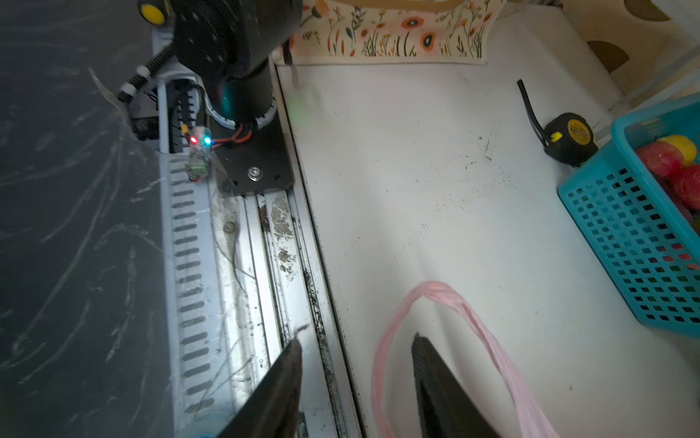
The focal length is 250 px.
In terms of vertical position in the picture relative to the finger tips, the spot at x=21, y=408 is further down.
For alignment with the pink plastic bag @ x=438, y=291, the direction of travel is right.
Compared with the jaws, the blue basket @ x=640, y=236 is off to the right.
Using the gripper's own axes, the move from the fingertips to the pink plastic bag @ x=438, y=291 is 8.8 cm right, 10.1 cm down and 13.7 cm forward.
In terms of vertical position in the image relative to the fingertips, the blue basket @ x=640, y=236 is further up.
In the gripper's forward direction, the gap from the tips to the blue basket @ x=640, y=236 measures 17.2 cm.
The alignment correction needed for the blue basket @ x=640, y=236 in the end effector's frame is 32.2 cm right and 6.0 cm down.
